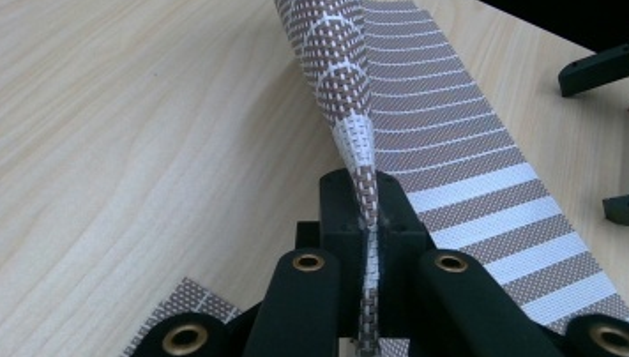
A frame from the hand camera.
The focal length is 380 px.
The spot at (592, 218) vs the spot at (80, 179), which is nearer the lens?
the spot at (80, 179)
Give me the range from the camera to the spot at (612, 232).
about 0.207 meters
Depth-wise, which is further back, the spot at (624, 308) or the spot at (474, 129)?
the spot at (474, 129)
